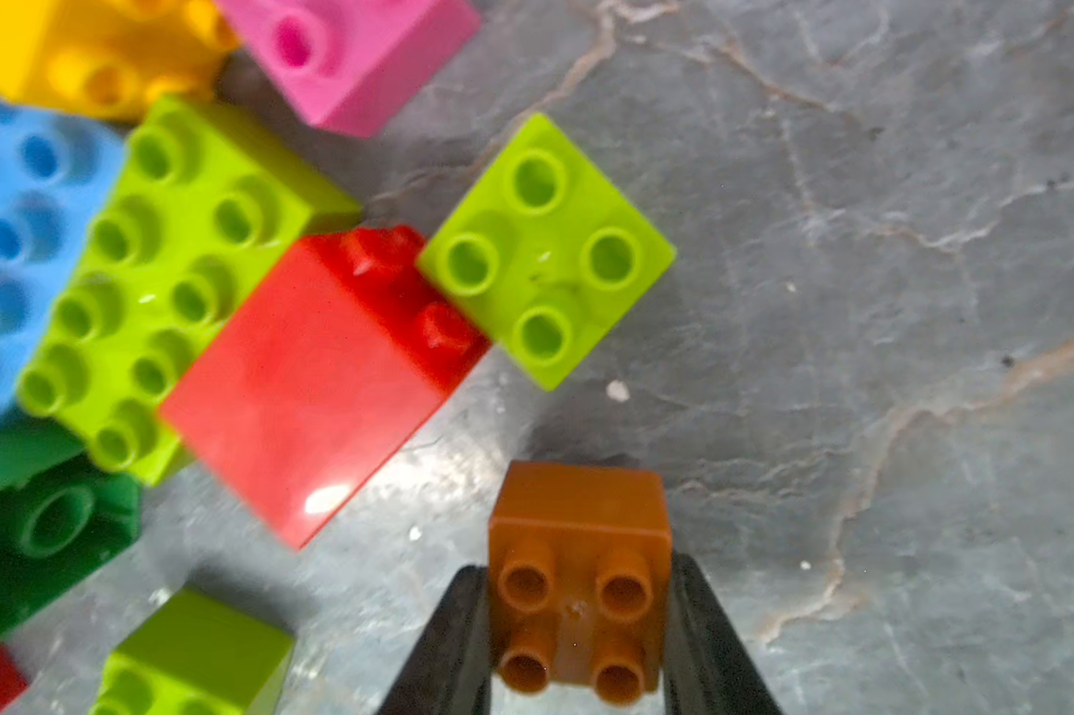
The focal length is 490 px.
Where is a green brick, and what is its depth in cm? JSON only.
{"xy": [546, 255], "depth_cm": 8.1}
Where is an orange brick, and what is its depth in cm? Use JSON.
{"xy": [580, 524], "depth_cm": 8.3}
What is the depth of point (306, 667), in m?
0.125
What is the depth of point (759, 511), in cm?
10.7
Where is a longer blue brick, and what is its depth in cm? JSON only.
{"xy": [7, 179], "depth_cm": 8.9}
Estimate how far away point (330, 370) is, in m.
0.076
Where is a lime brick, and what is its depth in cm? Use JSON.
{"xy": [193, 677], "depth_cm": 10.9}
